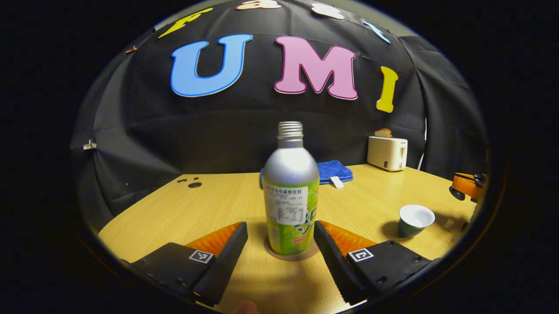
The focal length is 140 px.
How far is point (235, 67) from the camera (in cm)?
36.3
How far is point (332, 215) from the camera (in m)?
0.262
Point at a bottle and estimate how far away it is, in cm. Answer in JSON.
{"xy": [290, 173], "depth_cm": 12.4}
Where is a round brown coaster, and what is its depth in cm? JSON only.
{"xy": [288, 257], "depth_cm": 15.0}
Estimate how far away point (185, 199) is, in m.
0.336
